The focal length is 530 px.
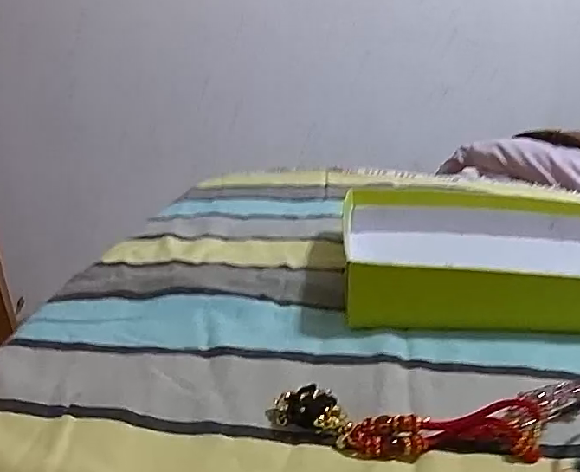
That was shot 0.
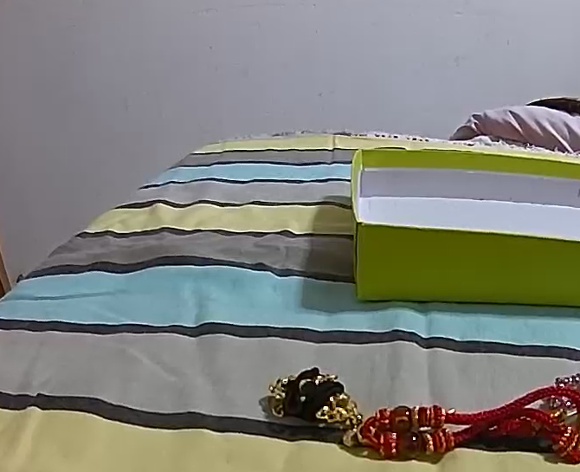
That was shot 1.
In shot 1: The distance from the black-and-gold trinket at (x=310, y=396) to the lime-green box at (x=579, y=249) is 5.1 inches.
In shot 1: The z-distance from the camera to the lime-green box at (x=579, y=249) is 7.9 inches.
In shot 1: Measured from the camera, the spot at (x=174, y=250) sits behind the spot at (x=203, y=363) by 3.8 inches.
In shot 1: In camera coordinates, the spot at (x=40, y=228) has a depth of 49.4 inches.
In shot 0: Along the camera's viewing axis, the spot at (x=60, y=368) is 9.4 inches out.
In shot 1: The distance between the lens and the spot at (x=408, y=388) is 6.7 inches.
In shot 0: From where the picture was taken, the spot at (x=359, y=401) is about 8.0 inches away.
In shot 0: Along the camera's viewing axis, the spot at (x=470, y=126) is 61.4 inches out.
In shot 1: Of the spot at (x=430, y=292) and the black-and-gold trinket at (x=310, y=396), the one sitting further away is the spot at (x=430, y=292).
